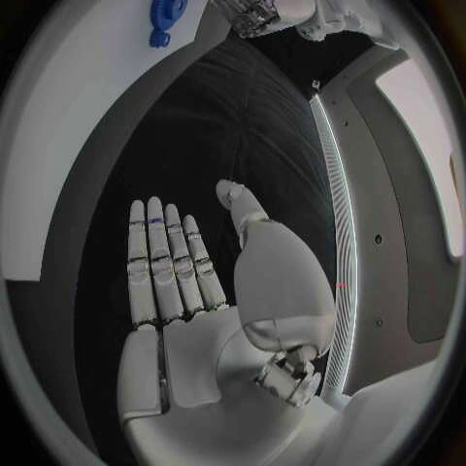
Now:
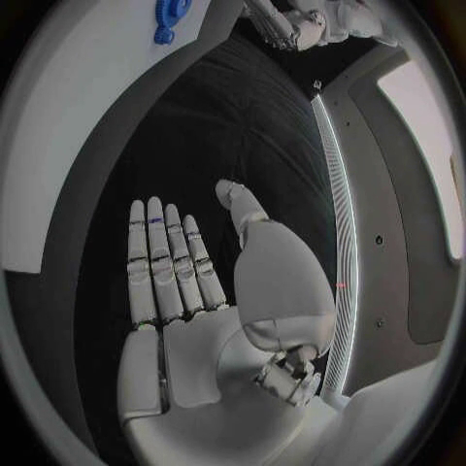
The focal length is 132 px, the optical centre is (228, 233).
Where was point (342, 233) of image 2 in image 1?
[341, 232]
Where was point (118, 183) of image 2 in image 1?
[118, 183]
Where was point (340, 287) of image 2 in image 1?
[339, 287]
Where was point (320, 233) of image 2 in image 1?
[320, 233]
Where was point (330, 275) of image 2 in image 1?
[330, 274]
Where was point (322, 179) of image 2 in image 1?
[322, 180]
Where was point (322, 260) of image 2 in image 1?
[322, 260]
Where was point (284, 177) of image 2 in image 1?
[284, 177]
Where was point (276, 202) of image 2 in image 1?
[275, 202]
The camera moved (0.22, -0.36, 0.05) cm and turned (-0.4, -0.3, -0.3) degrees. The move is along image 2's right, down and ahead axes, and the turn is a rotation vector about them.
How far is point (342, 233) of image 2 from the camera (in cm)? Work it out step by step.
Match in image 1: (341, 232)
Lens distortion: too large to triangulate
Depth ≈ 111.9 cm
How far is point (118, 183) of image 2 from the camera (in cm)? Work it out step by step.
Match in image 1: (118, 183)
Lens distortion: too large to triangulate
Depth ≈ 39.4 cm
